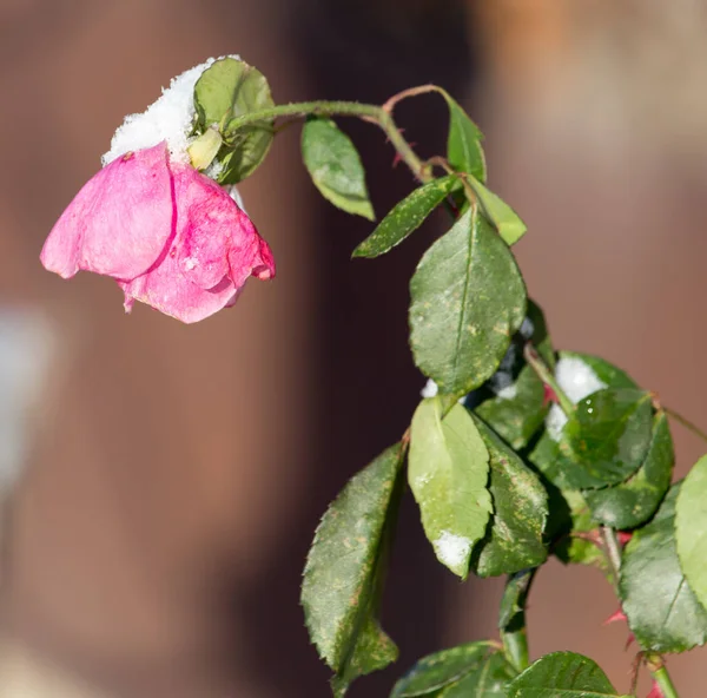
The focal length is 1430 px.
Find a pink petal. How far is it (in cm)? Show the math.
Position in the image: (203, 254)
Edge pixels: (176, 317), (226, 193)
Apparent size = √((226 − 176)² + (317 − 193)²) = 134 px
Actual size ≈ 2.7 cm
Depth = focal length × actual size ÷ apparent size = 1430 × 2.7 ÷ 134 = 28.8 cm
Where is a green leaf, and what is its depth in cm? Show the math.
Position in the image: (354, 572)
Edge pixels: (335, 695), (384, 452)
Apparent size = √((384 − 335)² + (695 − 452)²) = 248 px
Actual size ≈ 5.6 cm
Depth = focal length × actual size ÷ apparent size = 1430 × 5.6 ÷ 248 = 32.3 cm
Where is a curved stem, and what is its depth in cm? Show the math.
Position in the image: (342, 111)
Edge pixels: (231, 120), (431, 175)
Apparent size = √((431 − 231)² + (175 − 120)²) = 207 px
Actual size ≈ 4.8 cm
Depth = focal length × actual size ÷ apparent size = 1430 × 4.8 ÷ 207 = 33.2 cm
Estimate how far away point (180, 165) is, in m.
0.297
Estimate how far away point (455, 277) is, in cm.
30.9
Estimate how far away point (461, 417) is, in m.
0.318
